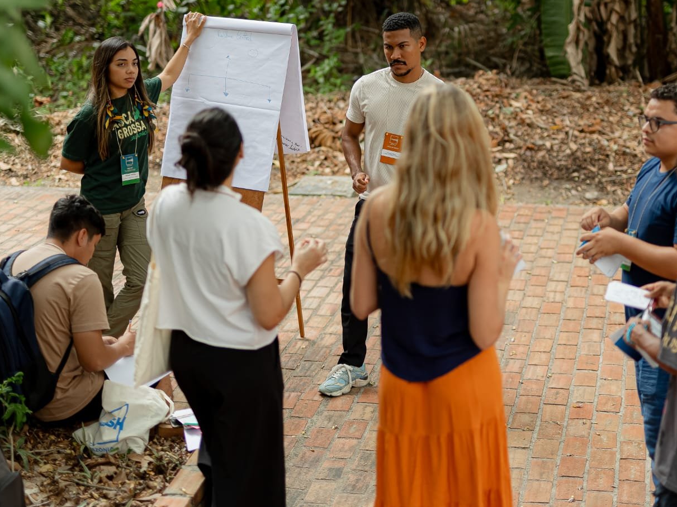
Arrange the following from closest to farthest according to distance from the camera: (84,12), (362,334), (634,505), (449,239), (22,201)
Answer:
(449,239) < (634,505) < (362,334) < (22,201) < (84,12)

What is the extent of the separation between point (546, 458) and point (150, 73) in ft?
32.3

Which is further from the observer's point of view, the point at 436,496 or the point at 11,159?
the point at 11,159

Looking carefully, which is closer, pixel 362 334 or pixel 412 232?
pixel 412 232

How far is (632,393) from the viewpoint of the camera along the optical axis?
5129 mm

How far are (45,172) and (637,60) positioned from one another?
7.55 metres

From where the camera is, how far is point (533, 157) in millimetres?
9128

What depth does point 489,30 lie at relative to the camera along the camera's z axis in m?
12.5

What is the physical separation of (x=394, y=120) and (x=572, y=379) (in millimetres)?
1957

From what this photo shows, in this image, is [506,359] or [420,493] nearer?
[420,493]

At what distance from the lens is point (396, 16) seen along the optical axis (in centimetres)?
483

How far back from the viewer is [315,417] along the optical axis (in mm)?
4990

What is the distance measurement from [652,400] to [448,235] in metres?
1.35

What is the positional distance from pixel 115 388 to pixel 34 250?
75 cm

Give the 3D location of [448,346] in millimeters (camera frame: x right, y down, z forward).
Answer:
(385, 327, 3035)

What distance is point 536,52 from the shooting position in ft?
38.3

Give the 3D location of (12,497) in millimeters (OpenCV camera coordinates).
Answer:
(-1170, 876, 3157)

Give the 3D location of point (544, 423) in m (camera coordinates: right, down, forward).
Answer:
(1.16, 0.96, 4.87)

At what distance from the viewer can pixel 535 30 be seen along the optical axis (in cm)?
1162

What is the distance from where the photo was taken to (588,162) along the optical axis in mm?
8958

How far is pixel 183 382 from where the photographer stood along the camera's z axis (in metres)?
3.41

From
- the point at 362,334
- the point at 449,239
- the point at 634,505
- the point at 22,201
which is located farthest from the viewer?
the point at 22,201

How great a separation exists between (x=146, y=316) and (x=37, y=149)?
1287 millimetres
